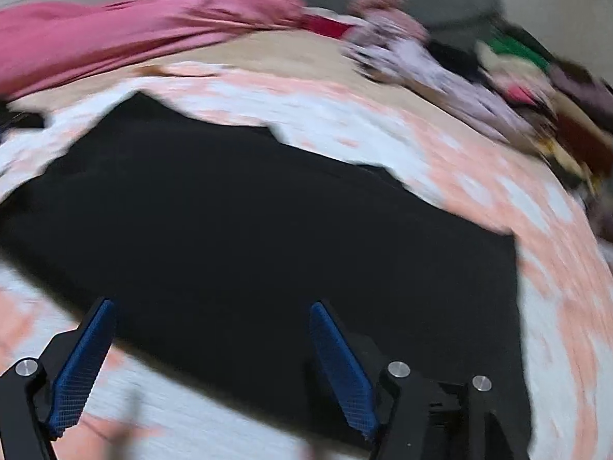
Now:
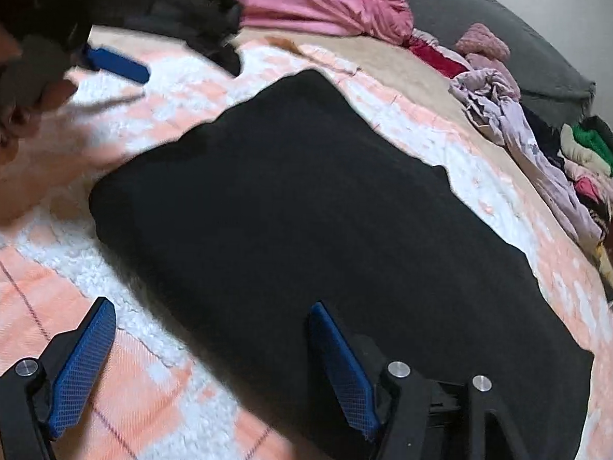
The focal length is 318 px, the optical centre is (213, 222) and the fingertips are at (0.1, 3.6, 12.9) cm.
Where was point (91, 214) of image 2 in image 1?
[2, 251]
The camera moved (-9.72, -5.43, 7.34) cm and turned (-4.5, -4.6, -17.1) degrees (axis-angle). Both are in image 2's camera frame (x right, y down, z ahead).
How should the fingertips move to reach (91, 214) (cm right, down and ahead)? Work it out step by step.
In image 1: (2, 251)
Lens distortion: too large to triangulate
Depth by eye ≈ 14.9 cm
Right of the camera ≈ -6.0 cm
Down from the camera ≈ -0.4 cm
From the fingertips = (right, down, depth) − fingertips = (-6.0, -0.4, 14.9) − (0.1, 3.6, 12.9) = (-6.1, -4.0, 2.0) cm
Between the fingers? no
